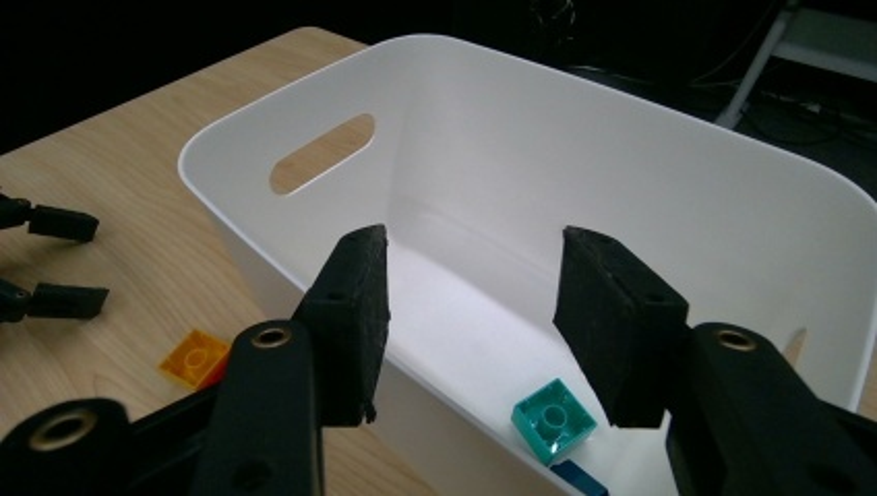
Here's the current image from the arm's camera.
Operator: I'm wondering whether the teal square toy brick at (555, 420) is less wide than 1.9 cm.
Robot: Nope
